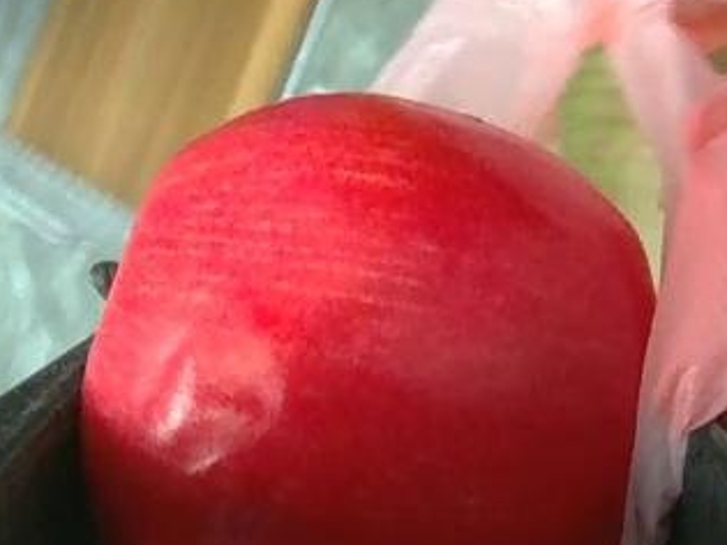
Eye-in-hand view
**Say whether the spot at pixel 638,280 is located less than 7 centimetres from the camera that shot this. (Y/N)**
N

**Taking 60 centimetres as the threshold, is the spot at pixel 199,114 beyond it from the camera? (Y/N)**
N

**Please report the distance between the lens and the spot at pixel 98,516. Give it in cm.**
Estimated at 11 centimetres.

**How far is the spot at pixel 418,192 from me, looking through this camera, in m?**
0.11 metres, roughly.

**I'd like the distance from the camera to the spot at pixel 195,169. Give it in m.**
0.12 metres or so.

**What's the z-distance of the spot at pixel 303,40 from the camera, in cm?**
Depth: 47 centimetres.

